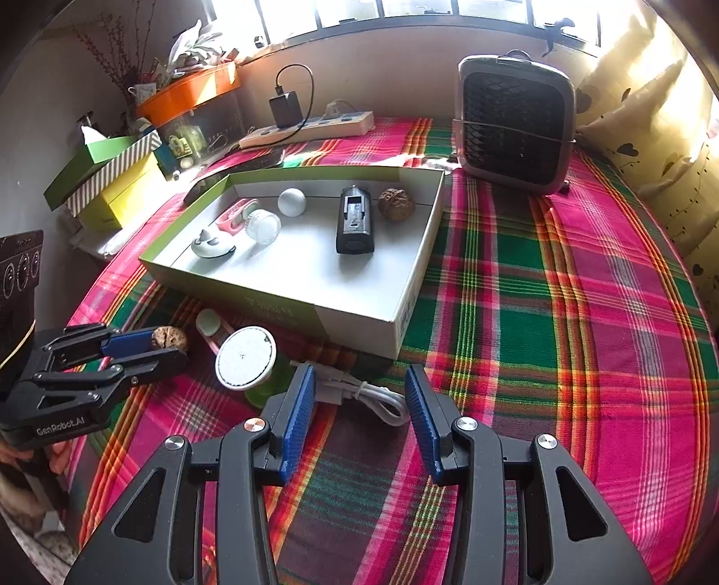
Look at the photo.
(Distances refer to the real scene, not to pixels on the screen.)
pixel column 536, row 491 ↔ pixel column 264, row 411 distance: 3.5 inches
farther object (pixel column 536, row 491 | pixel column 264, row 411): pixel column 264, row 411
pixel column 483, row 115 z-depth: 7.4 inches
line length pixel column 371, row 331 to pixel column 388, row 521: 3.5 inches
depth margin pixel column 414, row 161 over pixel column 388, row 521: 7.5 inches
